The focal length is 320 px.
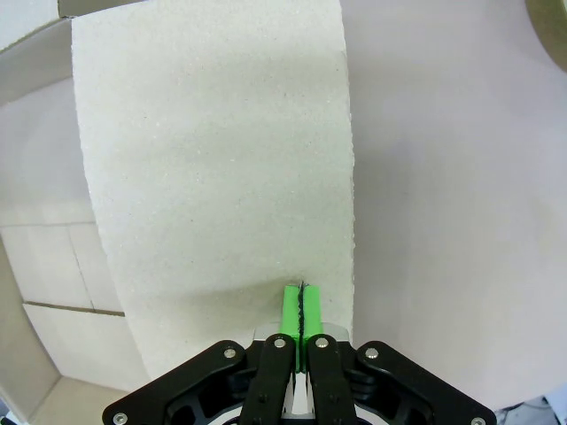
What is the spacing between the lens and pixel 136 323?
0.147 meters

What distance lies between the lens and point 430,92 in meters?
0.191

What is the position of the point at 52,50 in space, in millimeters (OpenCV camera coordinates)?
(-131, -96, 128)

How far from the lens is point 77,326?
283mm

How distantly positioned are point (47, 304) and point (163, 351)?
0.237 metres

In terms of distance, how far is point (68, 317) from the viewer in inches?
11.04

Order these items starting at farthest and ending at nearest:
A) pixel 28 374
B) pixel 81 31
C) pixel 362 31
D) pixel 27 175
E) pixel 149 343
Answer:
pixel 28 374
pixel 27 175
pixel 362 31
pixel 149 343
pixel 81 31

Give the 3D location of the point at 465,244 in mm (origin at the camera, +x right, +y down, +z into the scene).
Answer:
(144, 20, 226)

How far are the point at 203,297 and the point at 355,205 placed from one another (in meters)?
0.127

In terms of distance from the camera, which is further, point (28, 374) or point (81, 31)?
point (28, 374)

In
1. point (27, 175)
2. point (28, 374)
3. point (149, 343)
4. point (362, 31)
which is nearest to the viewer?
point (149, 343)

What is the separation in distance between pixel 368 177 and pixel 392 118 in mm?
44

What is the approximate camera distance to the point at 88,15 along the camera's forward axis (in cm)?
9.9

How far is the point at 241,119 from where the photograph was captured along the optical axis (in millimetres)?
117

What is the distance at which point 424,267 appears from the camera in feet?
0.768

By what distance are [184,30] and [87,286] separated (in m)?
0.259

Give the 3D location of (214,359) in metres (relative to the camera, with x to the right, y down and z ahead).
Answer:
(-0.022, 0.043, 0.092)

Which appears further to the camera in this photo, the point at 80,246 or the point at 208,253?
the point at 80,246

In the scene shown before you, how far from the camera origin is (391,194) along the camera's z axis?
21.7cm

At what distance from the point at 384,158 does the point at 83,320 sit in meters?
0.324

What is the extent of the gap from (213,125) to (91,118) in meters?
0.054

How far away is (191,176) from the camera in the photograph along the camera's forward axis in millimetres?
124

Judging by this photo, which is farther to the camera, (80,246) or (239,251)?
(80,246)
